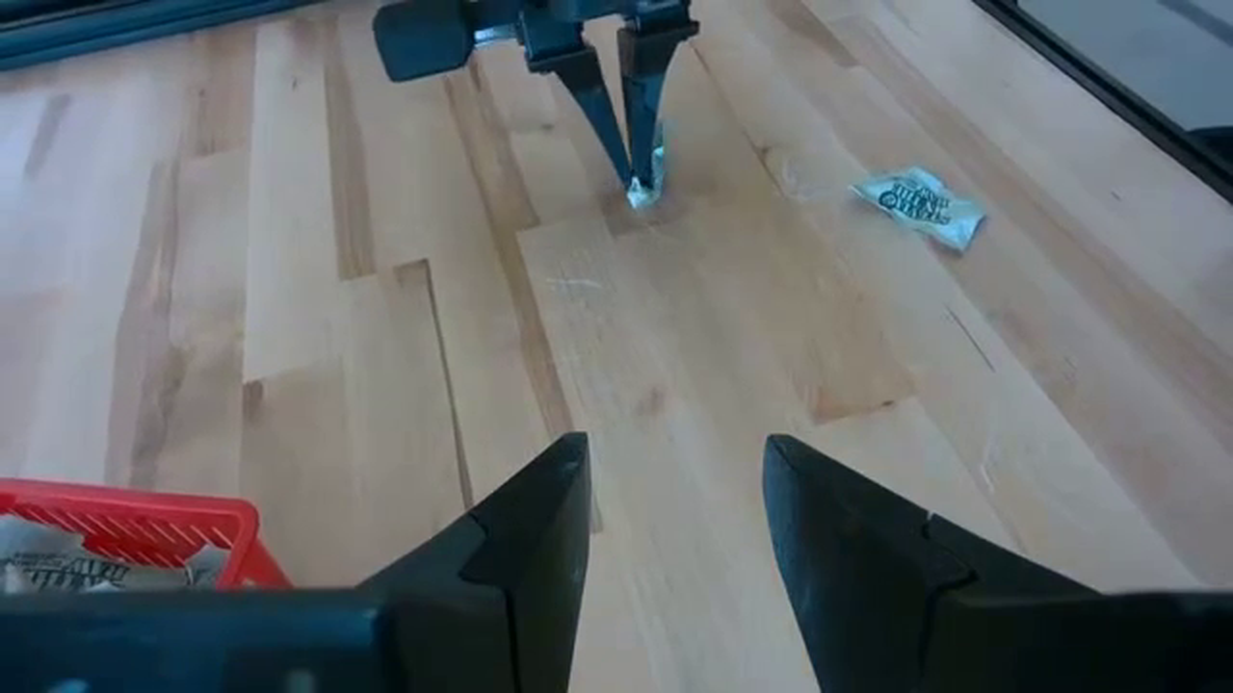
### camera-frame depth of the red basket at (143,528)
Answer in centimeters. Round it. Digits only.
19

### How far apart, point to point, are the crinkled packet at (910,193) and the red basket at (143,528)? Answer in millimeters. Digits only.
326

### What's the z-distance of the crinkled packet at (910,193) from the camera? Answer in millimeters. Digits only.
292

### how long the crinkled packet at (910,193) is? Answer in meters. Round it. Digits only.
0.05

